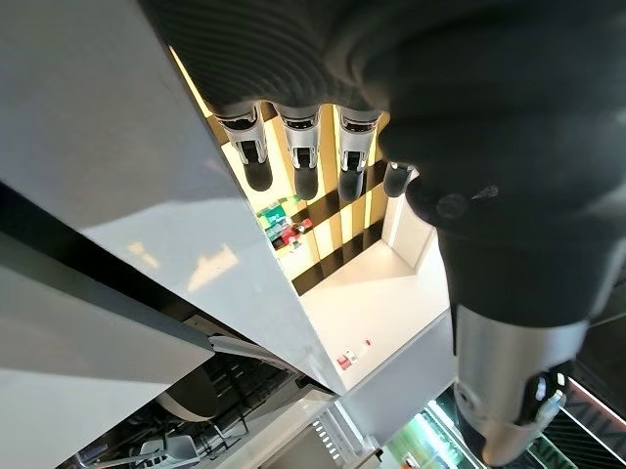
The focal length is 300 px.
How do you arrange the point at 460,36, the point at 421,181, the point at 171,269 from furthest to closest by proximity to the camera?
1. the point at 171,269
2. the point at 421,181
3. the point at 460,36

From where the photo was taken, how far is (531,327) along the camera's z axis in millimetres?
69

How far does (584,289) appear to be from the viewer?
6.2cm

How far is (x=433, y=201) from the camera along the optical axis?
0.066 metres

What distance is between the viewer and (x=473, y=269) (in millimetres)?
69

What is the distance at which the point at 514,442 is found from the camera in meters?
0.095

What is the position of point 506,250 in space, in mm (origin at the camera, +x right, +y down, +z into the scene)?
(38, 0, 62)

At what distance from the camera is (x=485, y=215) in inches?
2.38

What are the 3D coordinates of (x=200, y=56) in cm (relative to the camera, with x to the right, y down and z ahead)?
(-2.9, -4.7, 7.4)

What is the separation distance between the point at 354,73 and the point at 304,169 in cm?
11.4

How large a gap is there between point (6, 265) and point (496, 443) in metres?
0.153

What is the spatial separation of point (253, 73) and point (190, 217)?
41mm

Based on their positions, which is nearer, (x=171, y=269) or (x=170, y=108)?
(x=170, y=108)

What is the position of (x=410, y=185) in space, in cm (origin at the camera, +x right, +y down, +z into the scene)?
(2.1, -1.6, 7.3)

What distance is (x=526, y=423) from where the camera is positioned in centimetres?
8.8

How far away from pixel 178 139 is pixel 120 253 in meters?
0.035

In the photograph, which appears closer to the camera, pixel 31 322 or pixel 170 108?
pixel 170 108

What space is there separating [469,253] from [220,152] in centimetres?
6.4

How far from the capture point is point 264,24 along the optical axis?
0.205 ft

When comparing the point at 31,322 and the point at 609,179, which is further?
the point at 31,322

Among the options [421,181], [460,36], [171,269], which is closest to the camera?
[460,36]

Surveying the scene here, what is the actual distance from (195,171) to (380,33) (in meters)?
0.050

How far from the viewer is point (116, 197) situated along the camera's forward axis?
68 millimetres
